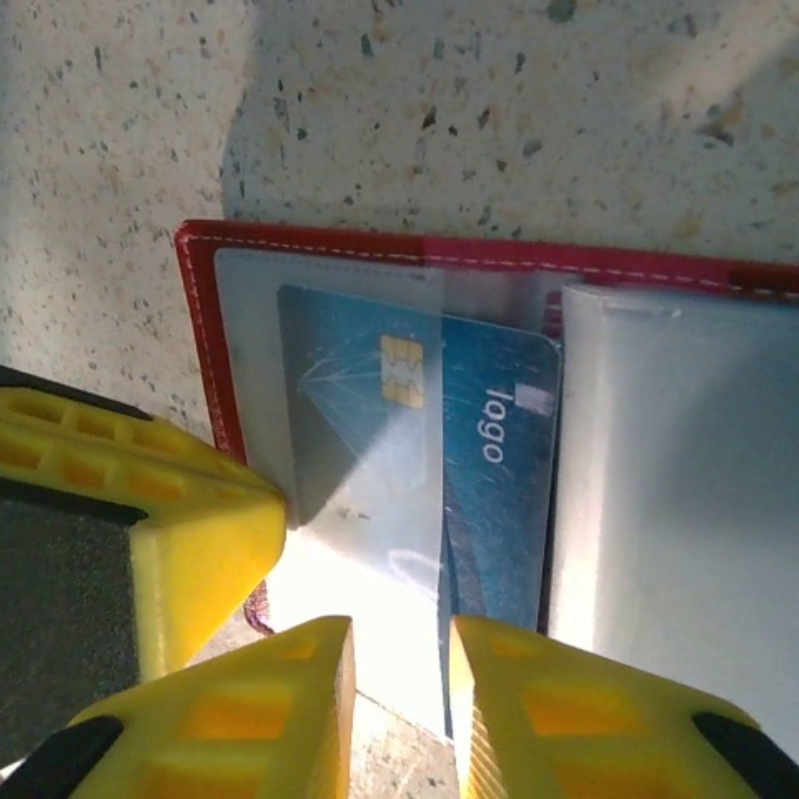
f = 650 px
Tell me whether the jaws would still fall short of the thin blue rectangular credit card at (425,411) once pushed 5 cm along their axis.
Answer:
no
Which way, and how far, should the hand shift sideways to be centered on the thin blue rectangular credit card at (425,411) in cm?
Answer:
0.4 to the right
how far up or down should you move the gripper, in its own frame, to line up on the thin blue rectangular credit card at (425,411) in cm?
Answer:
2.5 up
